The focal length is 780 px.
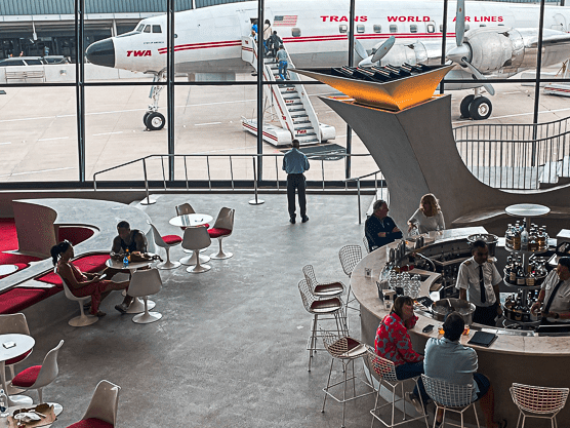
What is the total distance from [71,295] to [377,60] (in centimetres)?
510

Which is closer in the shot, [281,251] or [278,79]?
[281,251]

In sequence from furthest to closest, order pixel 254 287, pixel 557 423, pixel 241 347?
pixel 254 287
pixel 241 347
pixel 557 423

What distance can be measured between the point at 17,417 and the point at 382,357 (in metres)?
2.96

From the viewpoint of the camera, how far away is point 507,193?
11.7m

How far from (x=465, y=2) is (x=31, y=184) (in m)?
9.21

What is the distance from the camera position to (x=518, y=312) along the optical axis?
25.2ft

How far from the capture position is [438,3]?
14.9 metres

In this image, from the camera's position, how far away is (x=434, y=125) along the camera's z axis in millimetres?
9991

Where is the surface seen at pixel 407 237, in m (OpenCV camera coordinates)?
(1.48, 0.29, 9.35)

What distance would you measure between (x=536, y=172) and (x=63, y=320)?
25.4 feet

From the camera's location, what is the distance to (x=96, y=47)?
1548 cm

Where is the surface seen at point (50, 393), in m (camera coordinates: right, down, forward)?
(-2.36, 1.82, 8.18)

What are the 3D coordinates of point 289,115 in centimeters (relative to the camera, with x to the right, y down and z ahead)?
(11, -200, 1601)

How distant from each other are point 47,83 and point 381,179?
22.0ft

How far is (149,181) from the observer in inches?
635

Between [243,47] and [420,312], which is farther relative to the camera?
[243,47]

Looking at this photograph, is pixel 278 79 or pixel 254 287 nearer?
pixel 254 287

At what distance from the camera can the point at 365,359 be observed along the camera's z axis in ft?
25.9

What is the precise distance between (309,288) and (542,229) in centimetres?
287

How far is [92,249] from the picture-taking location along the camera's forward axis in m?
10.8

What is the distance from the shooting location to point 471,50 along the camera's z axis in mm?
14741

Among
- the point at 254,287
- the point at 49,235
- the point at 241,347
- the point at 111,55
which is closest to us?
the point at 241,347
